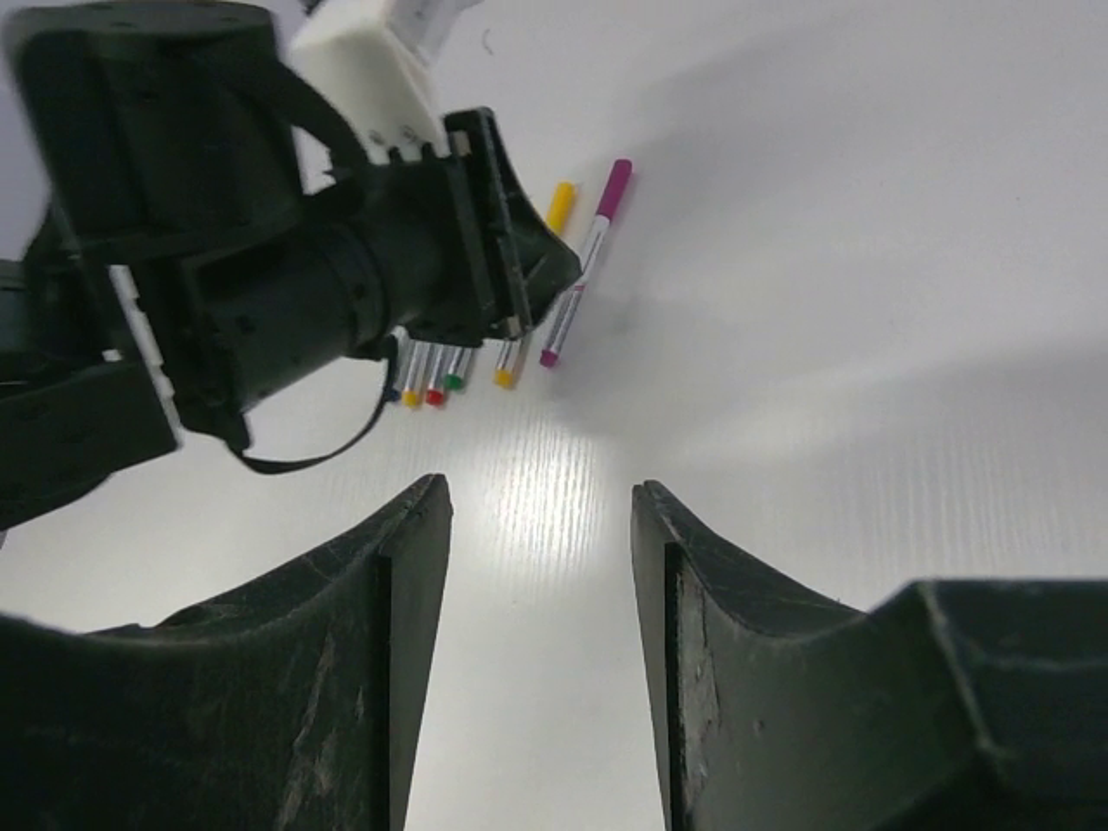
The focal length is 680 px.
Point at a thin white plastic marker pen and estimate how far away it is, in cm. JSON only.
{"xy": [620, 172], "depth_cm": 42.3}
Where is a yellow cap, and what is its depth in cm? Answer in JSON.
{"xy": [563, 198], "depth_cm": 44.0}
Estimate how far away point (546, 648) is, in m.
0.338
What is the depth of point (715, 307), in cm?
36.6
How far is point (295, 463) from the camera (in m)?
0.431
